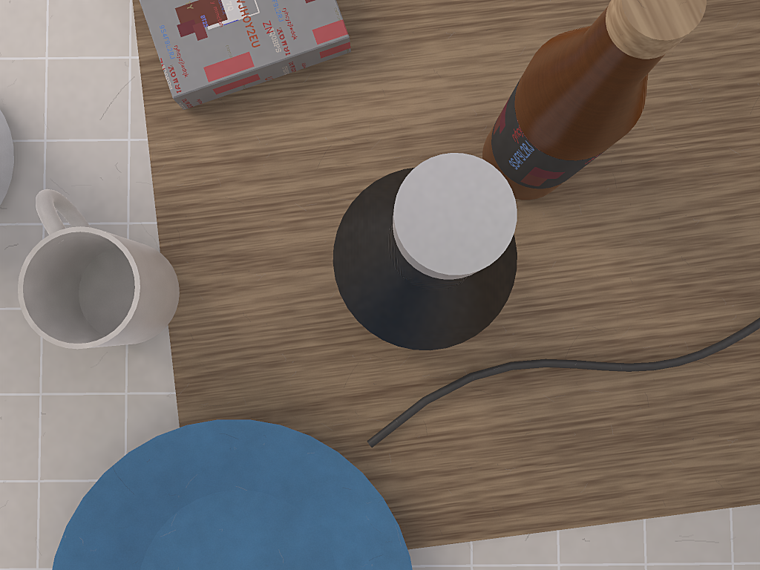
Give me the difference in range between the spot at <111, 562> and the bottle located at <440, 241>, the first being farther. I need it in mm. 281
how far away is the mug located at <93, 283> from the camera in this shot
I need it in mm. 463
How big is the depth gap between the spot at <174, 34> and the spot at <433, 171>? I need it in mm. 283
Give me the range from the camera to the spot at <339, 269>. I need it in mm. 274
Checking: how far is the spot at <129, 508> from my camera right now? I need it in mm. 446
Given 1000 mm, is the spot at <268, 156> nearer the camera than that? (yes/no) yes
